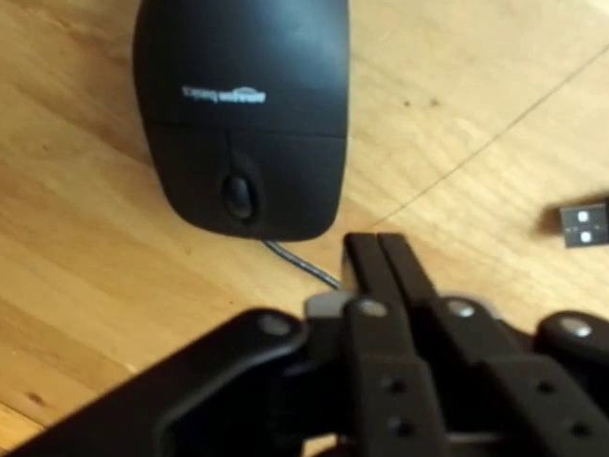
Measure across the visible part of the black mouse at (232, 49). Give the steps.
Actual span ≈ 5.5 cm
Opposite edges: (134, 46), (349, 53)
Span in pixels = √((349 − 134)² + (53 − 46)²) = 215 px
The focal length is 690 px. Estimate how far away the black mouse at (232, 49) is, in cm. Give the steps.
Depth = focal length × actual span ÷ span in pixels = 690 × 5.5 ÷ 215 = 17.7 cm
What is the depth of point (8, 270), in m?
0.279
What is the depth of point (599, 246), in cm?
20.6
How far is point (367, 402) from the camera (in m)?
0.093
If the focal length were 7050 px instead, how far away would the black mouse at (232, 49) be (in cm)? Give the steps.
Depth = focal length × actual span ÷ span in pixels = 7050 × 5.5 ÷ 215 = 180.3 cm
